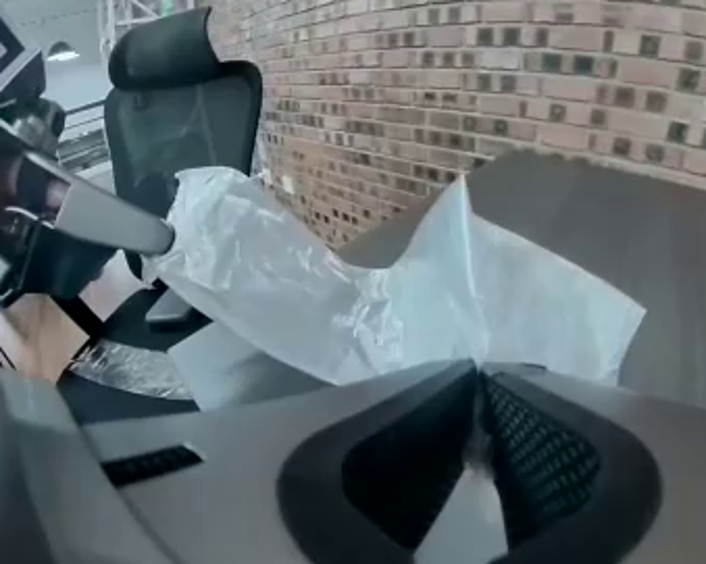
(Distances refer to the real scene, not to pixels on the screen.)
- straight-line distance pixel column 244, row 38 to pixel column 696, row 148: 198.6cm
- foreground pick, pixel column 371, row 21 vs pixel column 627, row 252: pixel column 627, row 252
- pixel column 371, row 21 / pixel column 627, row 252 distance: 98.2cm
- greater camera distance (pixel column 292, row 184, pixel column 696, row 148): pixel column 292, row 184
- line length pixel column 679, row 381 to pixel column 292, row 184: 168.8cm
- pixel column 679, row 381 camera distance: 15.8cm
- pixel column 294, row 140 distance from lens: 143.2cm
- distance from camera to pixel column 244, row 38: 141.3cm
